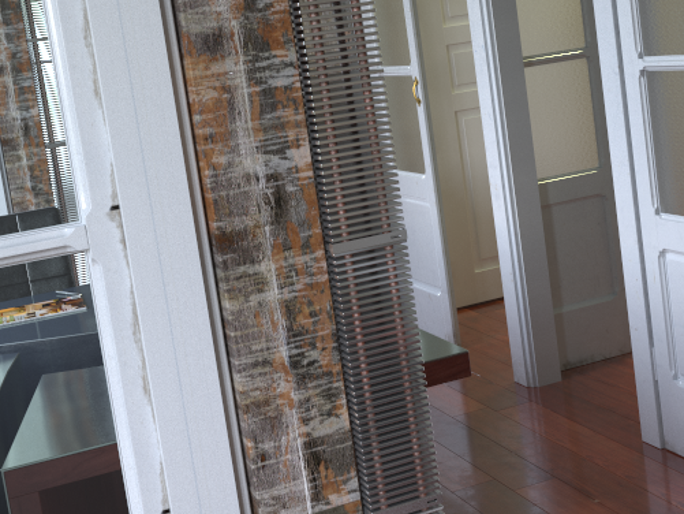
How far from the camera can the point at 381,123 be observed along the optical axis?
168 cm

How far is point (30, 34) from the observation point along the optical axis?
1.56 meters

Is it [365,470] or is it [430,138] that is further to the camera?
[430,138]

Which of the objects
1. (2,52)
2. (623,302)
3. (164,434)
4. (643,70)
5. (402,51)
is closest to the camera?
(2,52)

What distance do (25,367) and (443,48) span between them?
4089mm

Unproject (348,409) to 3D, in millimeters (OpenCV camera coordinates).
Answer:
(10, 218, 1761)

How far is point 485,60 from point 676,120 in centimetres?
106

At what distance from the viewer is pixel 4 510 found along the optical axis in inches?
64.4

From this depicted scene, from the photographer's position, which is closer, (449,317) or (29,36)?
(29,36)

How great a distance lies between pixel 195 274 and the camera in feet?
5.44

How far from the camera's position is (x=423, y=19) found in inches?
213

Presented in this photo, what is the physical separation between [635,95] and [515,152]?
87cm

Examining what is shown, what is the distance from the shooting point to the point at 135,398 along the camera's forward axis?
166 cm

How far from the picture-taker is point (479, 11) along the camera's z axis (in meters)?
4.17

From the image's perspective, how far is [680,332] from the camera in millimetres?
3478

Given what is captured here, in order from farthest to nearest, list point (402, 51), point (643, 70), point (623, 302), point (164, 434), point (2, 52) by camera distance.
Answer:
point (402, 51) > point (623, 302) > point (643, 70) > point (164, 434) > point (2, 52)

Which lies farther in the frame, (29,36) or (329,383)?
(329,383)

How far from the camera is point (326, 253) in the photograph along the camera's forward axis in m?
1.71

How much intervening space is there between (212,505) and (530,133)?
9.20 feet

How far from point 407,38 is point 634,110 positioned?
1594 mm

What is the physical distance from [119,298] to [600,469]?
2295 mm

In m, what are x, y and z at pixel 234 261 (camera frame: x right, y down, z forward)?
(-0.15, 0.01, 1.66)

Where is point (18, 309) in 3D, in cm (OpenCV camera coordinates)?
(-42, 7, 161)
